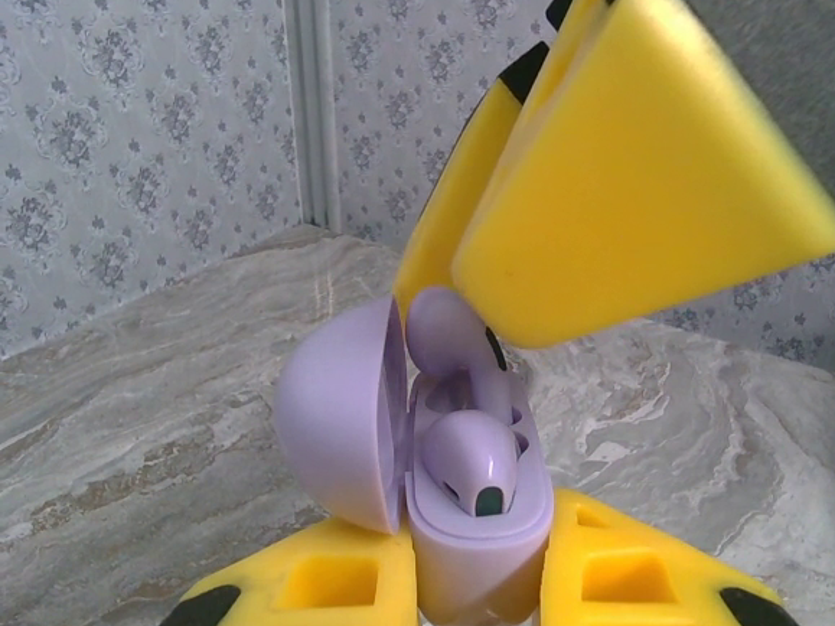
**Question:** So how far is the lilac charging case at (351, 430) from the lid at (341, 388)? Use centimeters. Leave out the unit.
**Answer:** 0.5

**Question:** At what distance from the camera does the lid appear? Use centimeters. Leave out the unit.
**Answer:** 6.9

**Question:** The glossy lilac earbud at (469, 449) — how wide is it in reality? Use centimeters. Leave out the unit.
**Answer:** 1.3

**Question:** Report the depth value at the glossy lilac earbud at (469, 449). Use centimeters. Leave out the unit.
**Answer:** 7.6

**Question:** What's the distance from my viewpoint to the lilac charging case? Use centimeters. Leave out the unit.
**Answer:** 6.7

